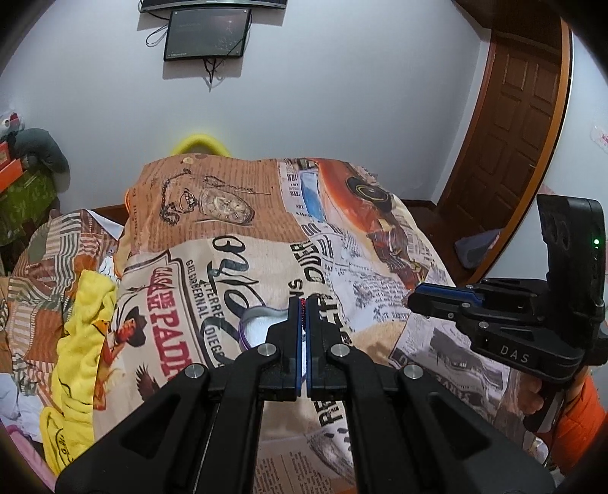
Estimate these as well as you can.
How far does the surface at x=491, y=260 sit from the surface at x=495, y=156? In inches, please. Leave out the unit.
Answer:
39.9
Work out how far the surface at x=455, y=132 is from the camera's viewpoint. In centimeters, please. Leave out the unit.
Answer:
164.8
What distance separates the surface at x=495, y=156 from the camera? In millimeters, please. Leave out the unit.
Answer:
1335
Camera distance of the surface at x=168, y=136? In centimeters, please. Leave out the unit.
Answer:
101.9
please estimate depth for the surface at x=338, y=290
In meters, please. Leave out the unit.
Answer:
0.362
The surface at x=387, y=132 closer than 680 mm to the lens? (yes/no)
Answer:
no
